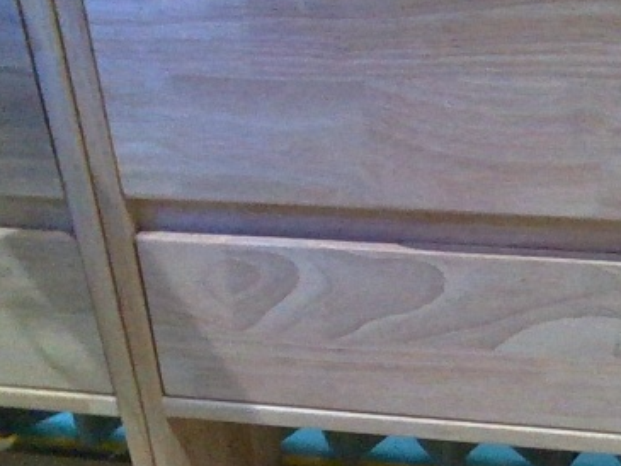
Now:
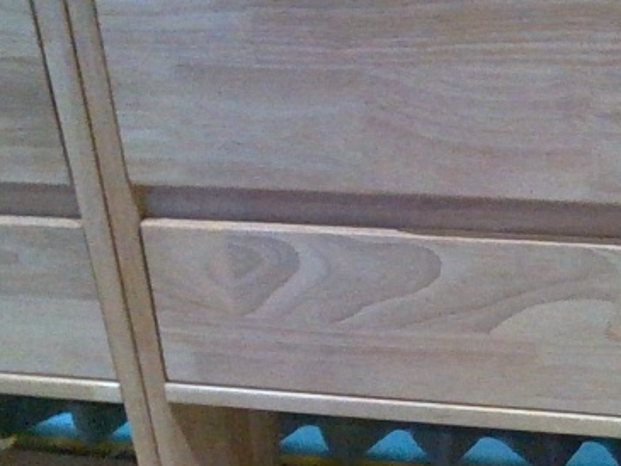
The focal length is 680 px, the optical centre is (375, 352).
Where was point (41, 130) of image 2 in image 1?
[32, 141]
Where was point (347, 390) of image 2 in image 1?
[348, 405]
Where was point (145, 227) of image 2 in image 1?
[140, 240]
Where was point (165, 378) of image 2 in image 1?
[163, 392]
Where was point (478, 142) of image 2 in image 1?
[484, 156]
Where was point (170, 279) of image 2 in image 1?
[167, 293]
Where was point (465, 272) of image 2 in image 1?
[469, 289]
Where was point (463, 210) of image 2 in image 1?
[468, 225]
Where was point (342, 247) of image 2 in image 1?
[343, 262]
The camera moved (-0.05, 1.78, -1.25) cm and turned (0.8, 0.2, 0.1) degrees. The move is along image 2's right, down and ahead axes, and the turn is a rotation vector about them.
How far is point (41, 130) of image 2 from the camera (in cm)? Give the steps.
Match in image 1: (32, 141)
Lens distortion: small
Corrected for the turn = (32, 141) rotated by (-0.8, -0.2, -0.1) degrees = (30, 152)
Disparity in y = 152 − 130 = 22 px
Pixels from centre = 152 − 352 = -200 px
Depth = (focal length × move down − pixels from centre × move ahead) / disparity = (680 × 1.78 − (-200) × (-1.25)) / 22 = (1210.4 − 250) / 22 = 960.4 / 22 = 43.7 cm
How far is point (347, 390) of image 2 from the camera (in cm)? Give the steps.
Match in image 1: (348, 405)
Lens distortion: small
Corrected for the turn = (348, 405) rotated by (-0.8, -0.2, -0.1) degrees = (346, 415)
Disparity in y = 415 − 390 = 25 px
Pixels from centre = 415 − 352 = 63 px
Depth = (focal length × move down − pixels from centre × move ahead) / disparity = (680 × 1.78 − 63 × (-1.25)) / 25 = (1210.4 − (-78.75)) / 25 = 1289.15 / 25 = 51.6 cm
